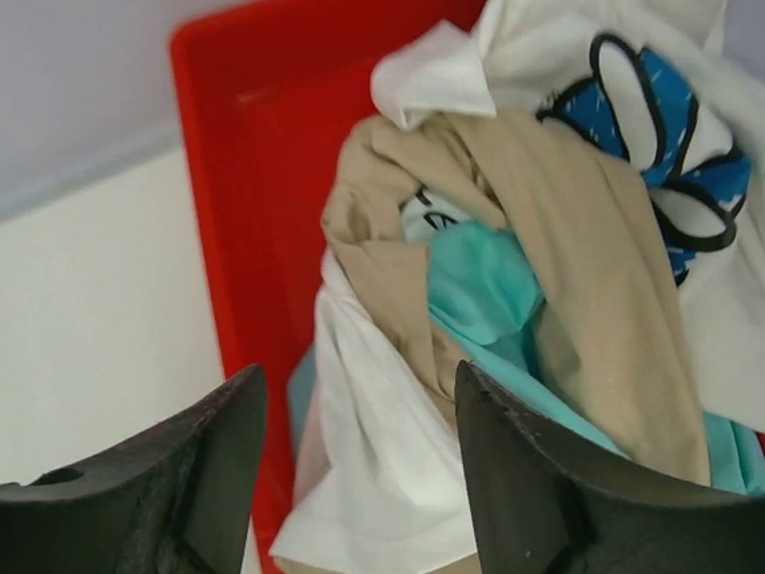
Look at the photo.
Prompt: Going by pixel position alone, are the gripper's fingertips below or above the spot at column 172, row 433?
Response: Above.

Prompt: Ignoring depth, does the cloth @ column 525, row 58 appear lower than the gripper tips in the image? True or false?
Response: False.

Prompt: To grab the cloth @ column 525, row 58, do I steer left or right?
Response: Right.

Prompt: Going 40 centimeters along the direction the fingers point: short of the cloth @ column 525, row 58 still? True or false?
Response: False.

